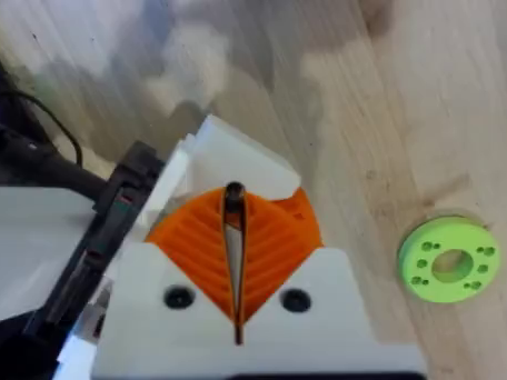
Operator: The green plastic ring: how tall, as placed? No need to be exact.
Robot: It's 21 millimetres tall.
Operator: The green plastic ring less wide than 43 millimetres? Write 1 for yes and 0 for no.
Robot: 0
